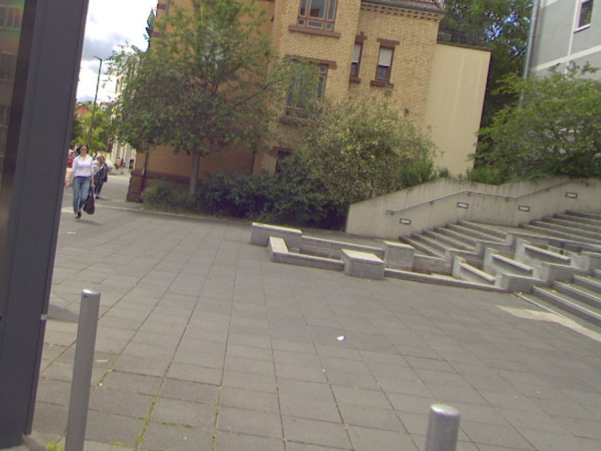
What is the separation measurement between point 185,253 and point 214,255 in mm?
551

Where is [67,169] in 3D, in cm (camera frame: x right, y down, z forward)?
(-115, -26, 317)

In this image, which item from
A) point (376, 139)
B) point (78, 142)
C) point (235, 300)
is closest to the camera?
point (78, 142)

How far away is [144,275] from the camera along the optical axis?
899 cm

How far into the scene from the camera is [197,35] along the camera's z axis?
20.1 meters

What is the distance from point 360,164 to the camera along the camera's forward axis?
2156cm

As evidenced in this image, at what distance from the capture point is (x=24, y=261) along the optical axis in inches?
349

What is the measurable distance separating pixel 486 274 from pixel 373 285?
155 inches

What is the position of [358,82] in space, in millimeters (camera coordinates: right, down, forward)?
(2248, -5455, 26824)

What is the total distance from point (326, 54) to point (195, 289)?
1785 centimetres

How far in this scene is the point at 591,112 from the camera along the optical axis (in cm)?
2095

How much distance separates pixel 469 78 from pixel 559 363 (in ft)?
75.8

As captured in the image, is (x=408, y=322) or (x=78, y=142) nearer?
(x=78, y=142)

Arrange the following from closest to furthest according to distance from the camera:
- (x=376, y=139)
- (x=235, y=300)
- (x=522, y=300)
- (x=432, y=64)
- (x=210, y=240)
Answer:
(x=235, y=300) → (x=522, y=300) → (x=210, y=240) → (x=376, y=139) → (x=432, y=64)

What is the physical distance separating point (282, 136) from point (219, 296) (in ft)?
56.4

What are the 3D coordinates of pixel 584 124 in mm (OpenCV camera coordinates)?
(8487, -2987, 21701)

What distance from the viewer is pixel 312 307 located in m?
8.45

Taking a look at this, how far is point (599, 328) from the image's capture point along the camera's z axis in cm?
1024

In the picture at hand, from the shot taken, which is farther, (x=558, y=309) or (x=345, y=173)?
(x=345, y=173)

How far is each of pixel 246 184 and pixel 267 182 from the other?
2.22ft

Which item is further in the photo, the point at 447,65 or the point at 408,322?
the point at 447,65

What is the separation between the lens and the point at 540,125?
69.9 feet

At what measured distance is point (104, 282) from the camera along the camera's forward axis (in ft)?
26.1
